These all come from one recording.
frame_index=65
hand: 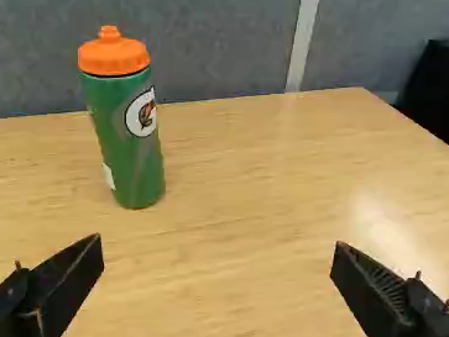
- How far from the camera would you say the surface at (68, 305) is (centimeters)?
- 13.8 centimetres
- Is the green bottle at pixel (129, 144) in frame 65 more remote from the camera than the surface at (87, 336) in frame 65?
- yes
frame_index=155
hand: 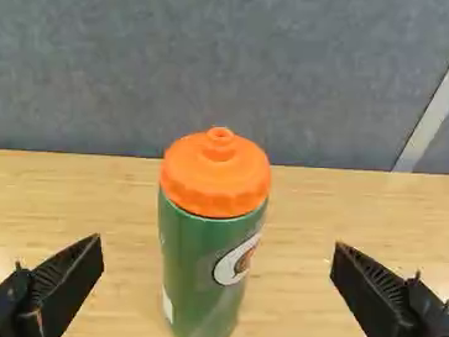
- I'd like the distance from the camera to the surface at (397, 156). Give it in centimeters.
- 56.0 centimetres
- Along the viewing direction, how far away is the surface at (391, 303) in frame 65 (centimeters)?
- 12.6 centimetres
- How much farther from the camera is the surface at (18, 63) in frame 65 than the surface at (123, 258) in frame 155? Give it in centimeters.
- 19.5 centimetres
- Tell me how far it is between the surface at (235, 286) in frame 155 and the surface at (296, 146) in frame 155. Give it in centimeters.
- 36.4 centimetres
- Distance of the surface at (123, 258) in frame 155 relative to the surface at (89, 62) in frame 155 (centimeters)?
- 28.9 centimetres
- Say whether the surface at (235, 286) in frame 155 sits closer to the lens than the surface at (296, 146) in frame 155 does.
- yes
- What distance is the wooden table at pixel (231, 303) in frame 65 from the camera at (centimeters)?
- 29.9 centimetres
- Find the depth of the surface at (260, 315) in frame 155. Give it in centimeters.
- 30.8 centimetres
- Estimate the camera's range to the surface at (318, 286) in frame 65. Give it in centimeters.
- 31.8 centimetres
